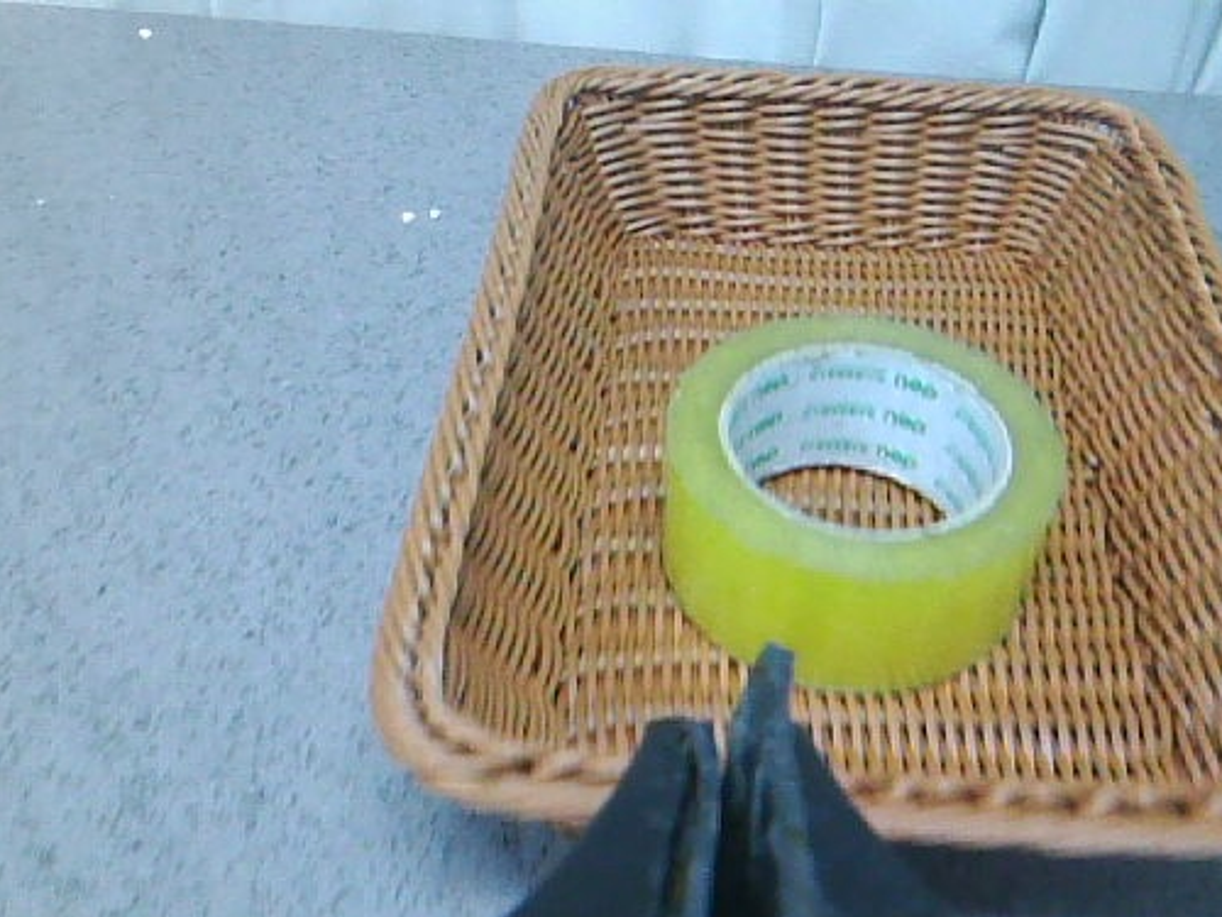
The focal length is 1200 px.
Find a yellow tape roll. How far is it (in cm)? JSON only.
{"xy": [878, 610], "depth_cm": 30.1}
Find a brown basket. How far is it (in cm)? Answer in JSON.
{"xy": [1206, 683], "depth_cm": 33.1}
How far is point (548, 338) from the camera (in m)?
0.386
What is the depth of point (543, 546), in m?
0.346
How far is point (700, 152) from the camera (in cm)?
48.1
